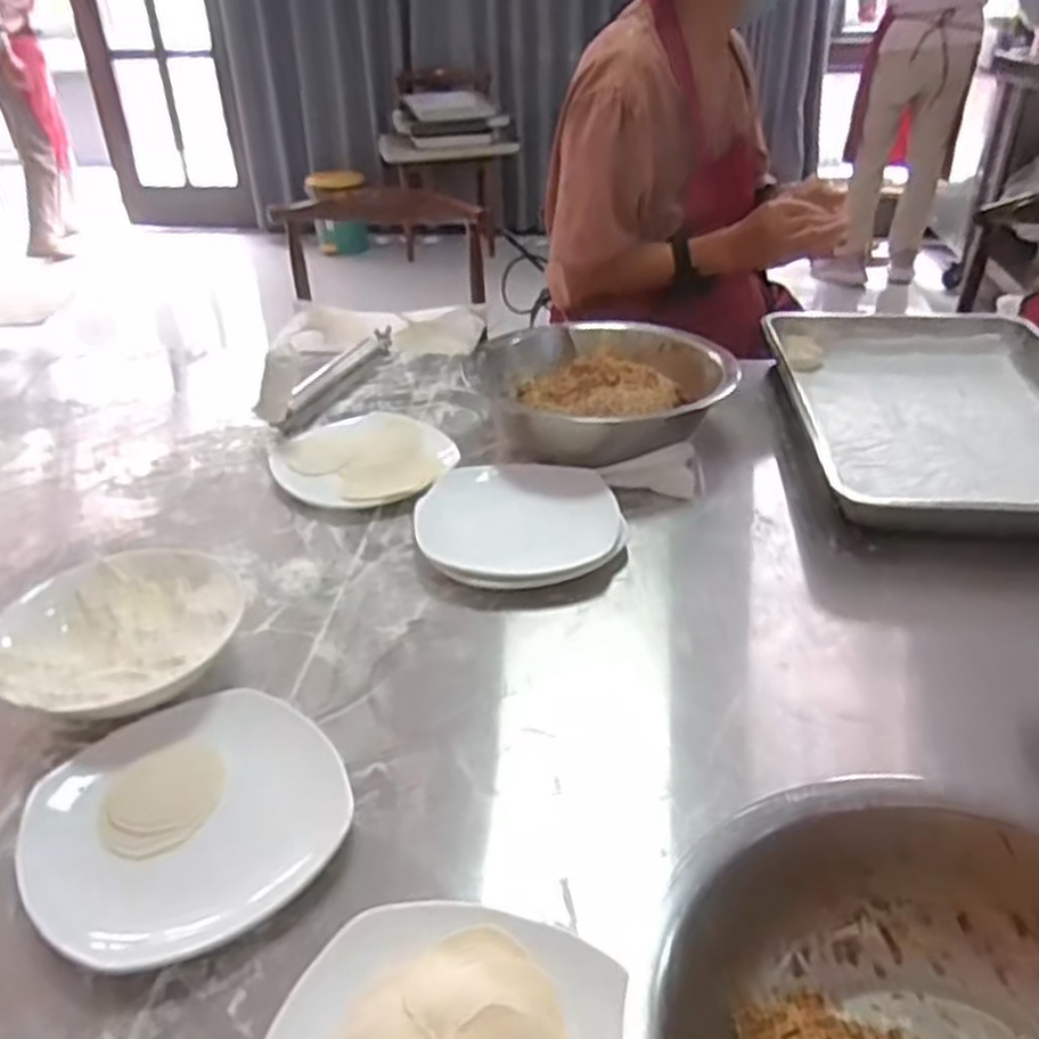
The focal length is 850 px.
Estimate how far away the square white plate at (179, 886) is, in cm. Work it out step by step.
Edges: (25, 912), (339, 754)
Actual size ≈ 21.5 cm
Size in pixels = √((339 − 25)² + (912 − 754)²) = 352 px
Distance from the camera = focal length × actual size / size in pixels = 850 × 21.5 / 352 = 51.9 cm
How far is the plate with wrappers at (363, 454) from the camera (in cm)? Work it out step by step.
Edges: (277, 485), (453, 441)
Actual size ≈ 19.0 cm
Size in pixels = √((453 − 277)² + (485 − 441)²) = 181 px
Distance from the camera = focal length × actual size / size in pixels = 850 × 19.0 / 181 = 89.2 cm
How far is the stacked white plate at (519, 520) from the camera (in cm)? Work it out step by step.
Edges: (413, 526), (626, 526)
Actual size ≈ 19.4 cm
Size in pixels = 626 − 413 = 213 px
Distance from the camera = focal length × actual size / size in pixels = 850 × 19.4 / 213 = 77.4 cm
